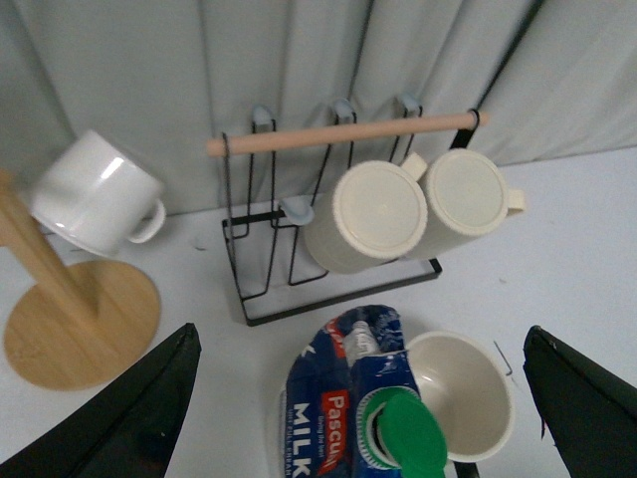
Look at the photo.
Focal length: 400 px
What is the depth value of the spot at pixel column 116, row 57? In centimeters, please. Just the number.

26.4

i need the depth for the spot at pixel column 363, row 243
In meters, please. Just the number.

0.283

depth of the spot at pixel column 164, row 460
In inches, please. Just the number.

3.3

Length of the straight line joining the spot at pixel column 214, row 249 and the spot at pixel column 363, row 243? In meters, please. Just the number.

0.214

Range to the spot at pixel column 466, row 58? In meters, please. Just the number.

0.363

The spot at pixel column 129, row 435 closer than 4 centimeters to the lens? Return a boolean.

False

